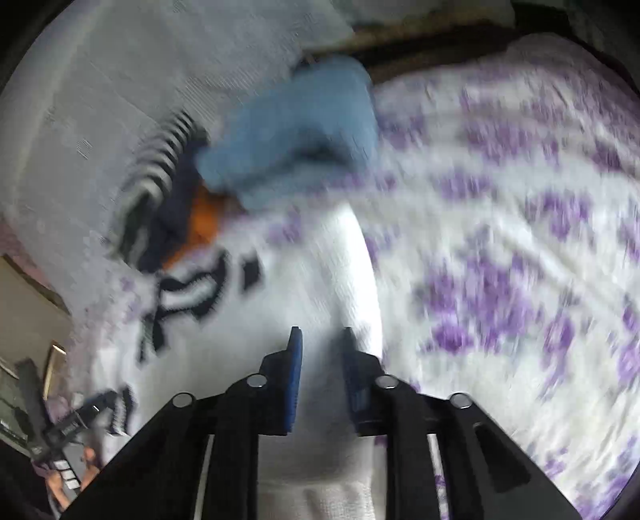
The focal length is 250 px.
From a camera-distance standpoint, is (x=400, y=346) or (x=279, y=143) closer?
(x=400, y=346)

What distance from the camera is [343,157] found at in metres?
0.201

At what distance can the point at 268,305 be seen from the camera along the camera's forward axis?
0.554ft

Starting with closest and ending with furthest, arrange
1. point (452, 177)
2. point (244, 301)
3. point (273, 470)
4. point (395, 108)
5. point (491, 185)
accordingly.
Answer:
point (273, 470) < point (491, 185) < point (452, 177) < point (244, 301) < point (395, 108)

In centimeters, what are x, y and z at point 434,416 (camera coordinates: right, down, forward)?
(3.7, 4.7, 6.6)

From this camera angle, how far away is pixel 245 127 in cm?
22.9

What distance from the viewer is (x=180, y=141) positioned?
29.0 centimetres

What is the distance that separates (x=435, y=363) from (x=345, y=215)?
0.353ft

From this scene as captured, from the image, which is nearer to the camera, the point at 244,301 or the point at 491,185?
the point at 491,185

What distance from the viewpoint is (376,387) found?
7.6 centimetres

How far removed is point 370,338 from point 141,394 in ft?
0.835

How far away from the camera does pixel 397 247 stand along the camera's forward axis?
14.8 cm

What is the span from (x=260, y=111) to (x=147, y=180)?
151mm

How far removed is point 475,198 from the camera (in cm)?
13.4

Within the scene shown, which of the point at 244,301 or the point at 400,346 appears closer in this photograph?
the point at 400,346

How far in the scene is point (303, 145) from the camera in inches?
7.84

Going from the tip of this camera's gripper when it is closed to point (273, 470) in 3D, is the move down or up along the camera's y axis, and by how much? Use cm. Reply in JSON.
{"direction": "down", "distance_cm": 6.8}

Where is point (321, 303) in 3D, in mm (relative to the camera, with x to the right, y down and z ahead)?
(0, 18, 145)

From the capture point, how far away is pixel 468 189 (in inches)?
5.53

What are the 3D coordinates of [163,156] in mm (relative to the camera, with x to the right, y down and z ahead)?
(-202, -148, 242)

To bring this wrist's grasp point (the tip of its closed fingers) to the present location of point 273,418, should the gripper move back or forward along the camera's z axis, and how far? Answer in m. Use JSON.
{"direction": "back", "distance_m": 0.058}

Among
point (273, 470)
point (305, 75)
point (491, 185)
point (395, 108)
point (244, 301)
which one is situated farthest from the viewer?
point (305, 75)

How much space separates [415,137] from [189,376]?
287 mm

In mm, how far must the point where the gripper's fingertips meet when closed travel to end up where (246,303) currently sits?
81

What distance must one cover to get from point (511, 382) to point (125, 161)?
807mm

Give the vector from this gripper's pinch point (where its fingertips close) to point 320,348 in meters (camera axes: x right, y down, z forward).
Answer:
(-0.002, 0.004, 0.001)

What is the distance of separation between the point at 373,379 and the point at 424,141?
0.202m
